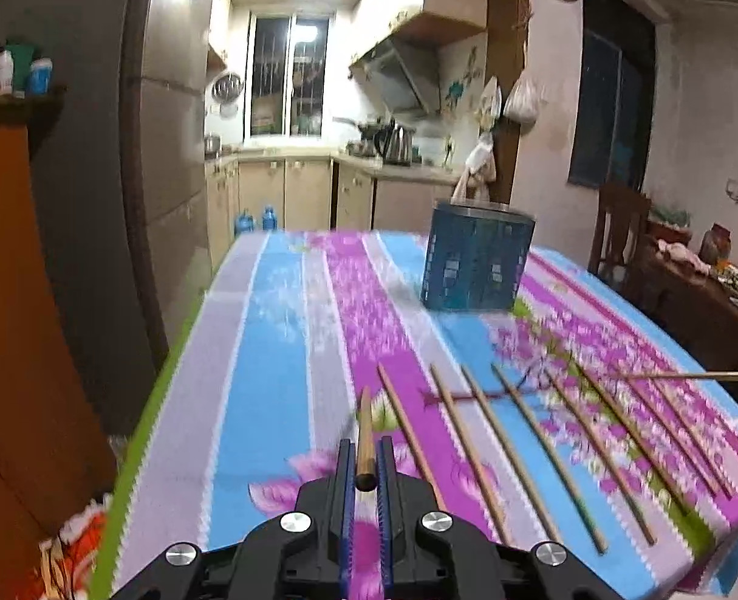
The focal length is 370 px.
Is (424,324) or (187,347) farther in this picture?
(424,324)

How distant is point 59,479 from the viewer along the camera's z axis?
568 mm

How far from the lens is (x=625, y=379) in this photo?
398 mm

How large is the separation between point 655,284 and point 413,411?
1.244 meters

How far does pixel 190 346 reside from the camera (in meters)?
0.390

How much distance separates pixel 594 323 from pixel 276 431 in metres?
0.518

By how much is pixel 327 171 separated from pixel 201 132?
2.062 metres

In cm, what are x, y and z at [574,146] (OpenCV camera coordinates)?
(108.8, -85.8, 166.8)

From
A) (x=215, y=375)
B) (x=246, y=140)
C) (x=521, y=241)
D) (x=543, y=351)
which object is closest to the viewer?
(x=215, y=375)

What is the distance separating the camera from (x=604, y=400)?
35.5 centimetres

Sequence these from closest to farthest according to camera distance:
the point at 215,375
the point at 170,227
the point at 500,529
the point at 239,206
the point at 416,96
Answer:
the point at 500,529 < the point at 215,375 < the point at 170,227 < the point at 416,96 < the point at 239,206

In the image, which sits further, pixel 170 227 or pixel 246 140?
pixel 246 140

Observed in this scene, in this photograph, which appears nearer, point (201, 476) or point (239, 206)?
point (201, 476)

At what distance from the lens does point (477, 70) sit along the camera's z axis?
1750 millimetres

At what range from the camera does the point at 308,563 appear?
5.8 cm

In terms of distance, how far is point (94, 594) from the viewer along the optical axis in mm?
130

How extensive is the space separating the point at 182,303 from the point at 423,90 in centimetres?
206.6

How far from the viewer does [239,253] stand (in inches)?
26.24

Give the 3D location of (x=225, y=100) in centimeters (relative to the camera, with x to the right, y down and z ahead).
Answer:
(-131.2, -191.6, 296.7)

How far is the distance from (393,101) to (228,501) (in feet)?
9.828

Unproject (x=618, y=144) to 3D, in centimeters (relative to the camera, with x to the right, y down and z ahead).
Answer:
(152.9, -102.2, 180.9)

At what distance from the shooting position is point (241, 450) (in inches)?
10.49

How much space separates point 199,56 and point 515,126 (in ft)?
4.425
